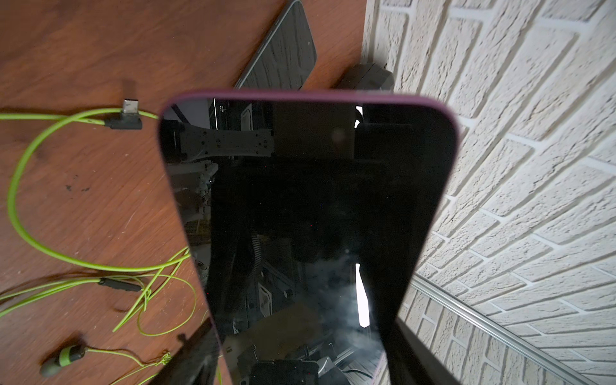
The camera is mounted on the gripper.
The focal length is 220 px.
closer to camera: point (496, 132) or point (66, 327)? Point (66, 327)
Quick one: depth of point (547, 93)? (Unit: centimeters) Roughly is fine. 28 centimeters
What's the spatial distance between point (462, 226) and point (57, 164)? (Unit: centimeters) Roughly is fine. 66 centimeters
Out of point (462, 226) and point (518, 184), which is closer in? Point (518, 184)
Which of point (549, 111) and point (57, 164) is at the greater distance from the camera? Point (549, 111)
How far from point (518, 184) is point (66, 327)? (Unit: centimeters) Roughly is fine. 61 centimeters
